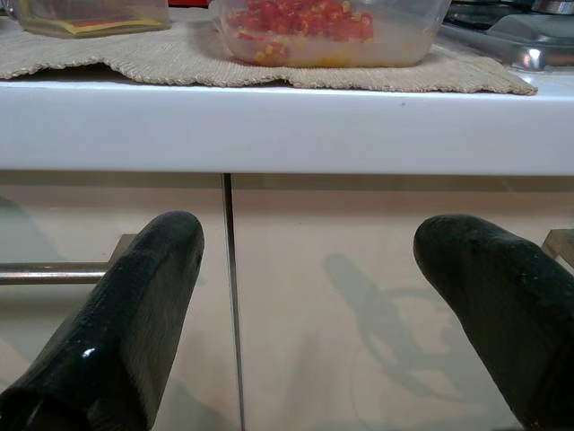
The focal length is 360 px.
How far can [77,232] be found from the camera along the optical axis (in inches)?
7.37

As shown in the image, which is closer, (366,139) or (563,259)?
(366,139)

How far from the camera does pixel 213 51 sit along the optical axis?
0.20 meters

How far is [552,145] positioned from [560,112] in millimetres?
15

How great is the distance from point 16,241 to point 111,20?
146 millimetres

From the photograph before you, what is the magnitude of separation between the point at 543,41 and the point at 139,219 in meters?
0.24

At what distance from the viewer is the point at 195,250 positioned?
0.10m

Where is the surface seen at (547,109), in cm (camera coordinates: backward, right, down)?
(-15.7, 11.5, -4.4)

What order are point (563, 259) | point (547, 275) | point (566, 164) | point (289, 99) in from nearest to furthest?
point (547, 275)
point (289, 99)
point (566, 164)
point (563, 259)

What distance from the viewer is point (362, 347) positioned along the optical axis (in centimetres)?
25.5

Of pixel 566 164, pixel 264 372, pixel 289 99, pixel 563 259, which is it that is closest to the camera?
pixel 289 99

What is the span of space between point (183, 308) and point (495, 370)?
70 mm

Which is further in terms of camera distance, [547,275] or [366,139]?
[366,139]

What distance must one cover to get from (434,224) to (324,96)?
76mm

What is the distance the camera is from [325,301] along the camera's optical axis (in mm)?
231

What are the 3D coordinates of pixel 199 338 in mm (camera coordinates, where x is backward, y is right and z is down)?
(-244, -58, 87)

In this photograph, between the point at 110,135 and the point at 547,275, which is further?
the point at 110,135

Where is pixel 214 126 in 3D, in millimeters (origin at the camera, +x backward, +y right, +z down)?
(-151, -29, -35)

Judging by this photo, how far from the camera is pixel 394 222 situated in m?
0.20

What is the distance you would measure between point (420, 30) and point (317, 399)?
26.5 cm

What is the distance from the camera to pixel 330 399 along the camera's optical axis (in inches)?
11.29

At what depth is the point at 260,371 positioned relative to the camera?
0.871 feet

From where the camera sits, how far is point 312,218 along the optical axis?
0.643ft
